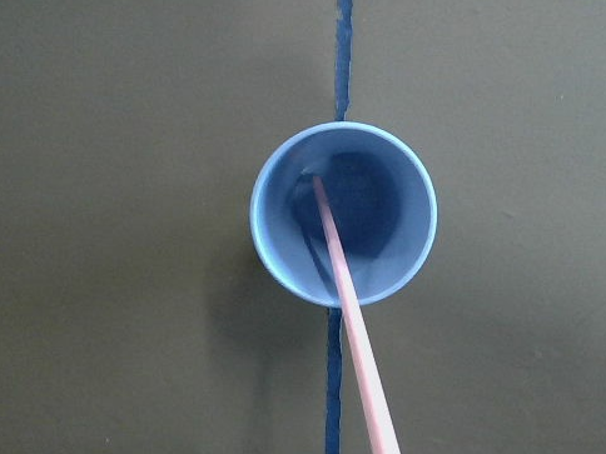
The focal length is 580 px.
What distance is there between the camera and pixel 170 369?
0.38m

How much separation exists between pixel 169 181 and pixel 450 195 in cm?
17.6

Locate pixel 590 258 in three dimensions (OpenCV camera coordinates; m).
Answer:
(0.182, 0.020, 0.363)

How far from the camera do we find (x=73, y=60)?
0.36 metres

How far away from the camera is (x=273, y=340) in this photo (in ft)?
1.24

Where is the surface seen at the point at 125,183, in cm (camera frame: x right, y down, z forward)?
(-11.2, -2.8, 36.8)

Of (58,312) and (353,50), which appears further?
(58,312)

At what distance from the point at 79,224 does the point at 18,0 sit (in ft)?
0.46

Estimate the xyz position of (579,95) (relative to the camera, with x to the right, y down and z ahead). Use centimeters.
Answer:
(16.8, -8.0, 35.1)

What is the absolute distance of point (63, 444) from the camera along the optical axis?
1.283 ft

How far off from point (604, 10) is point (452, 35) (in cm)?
9.1

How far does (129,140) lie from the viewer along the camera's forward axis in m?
0.36

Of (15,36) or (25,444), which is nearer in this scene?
(15,36)

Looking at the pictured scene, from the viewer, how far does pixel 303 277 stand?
0.944 ft

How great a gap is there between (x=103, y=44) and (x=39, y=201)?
10.7 centimetres

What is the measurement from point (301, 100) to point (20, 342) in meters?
0.24

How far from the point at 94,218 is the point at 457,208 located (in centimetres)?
23.0

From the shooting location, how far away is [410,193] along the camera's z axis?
285 millimetres

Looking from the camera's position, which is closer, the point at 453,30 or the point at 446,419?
the point at 453,30

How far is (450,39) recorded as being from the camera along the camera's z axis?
0.35 m

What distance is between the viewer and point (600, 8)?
344mm
